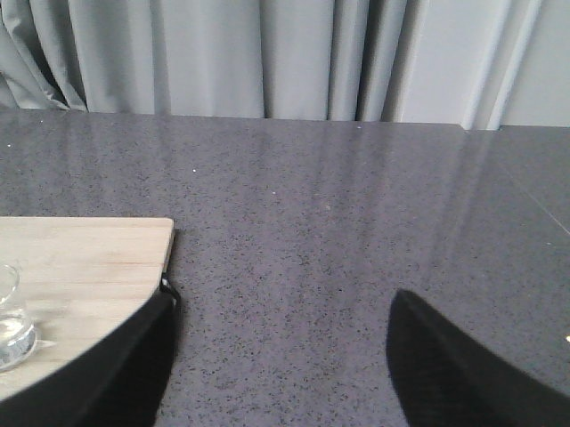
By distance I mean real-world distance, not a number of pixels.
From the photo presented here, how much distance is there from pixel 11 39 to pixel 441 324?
755 mm

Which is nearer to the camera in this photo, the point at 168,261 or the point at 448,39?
the point at 168,261

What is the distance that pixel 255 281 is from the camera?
417 mm

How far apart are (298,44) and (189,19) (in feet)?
0.577

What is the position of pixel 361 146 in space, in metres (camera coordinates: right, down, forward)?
(0.115, -0.091, 0.690)

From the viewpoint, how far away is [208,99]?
2.426 feet

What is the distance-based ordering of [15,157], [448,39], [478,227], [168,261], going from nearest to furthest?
[168,261], [478,227], [15,157], [448,39]

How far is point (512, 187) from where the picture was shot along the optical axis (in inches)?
24.02

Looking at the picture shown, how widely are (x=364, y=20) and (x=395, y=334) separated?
0.660 m

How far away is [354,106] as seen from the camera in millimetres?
772

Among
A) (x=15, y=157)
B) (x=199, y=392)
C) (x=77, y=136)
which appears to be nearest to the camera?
(x=199, y=392)

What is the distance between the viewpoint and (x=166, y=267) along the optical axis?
41.9cm

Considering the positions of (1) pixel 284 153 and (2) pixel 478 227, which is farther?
(1) pixel 284 153

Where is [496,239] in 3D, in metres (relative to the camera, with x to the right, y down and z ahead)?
(0.239, 0.041, 0.503)

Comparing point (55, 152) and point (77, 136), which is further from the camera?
point (77, 136)

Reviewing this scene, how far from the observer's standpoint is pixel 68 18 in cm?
65.7

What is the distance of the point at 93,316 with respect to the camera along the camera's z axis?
34.7 cm

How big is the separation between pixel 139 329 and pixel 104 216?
436 millimetres

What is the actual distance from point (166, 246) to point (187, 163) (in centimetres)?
21.0

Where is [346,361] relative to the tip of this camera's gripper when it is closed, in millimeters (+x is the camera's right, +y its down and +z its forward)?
(45, 94, 231)

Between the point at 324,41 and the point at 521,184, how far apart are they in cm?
36.2

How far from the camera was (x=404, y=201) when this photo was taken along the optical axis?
1.839 ft

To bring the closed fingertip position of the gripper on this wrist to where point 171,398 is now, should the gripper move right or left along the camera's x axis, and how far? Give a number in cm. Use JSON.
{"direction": "left", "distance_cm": 8.4}

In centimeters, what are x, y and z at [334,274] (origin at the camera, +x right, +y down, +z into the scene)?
(4.6, 7.0, 43.4)

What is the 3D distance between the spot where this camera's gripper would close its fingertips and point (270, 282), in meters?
0.305

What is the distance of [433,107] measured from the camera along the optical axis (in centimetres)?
76.5

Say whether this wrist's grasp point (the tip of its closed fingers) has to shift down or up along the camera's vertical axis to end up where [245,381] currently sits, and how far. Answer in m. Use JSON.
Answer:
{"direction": "down", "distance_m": 0.101}
